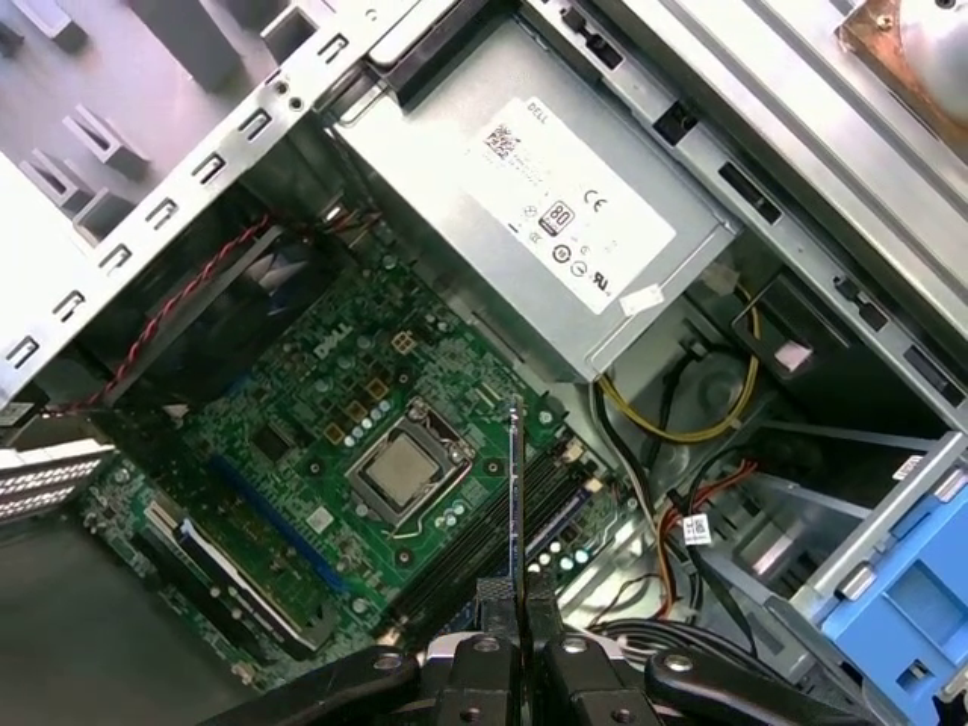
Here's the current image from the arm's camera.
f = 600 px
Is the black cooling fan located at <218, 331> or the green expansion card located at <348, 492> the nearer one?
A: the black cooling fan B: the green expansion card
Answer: A
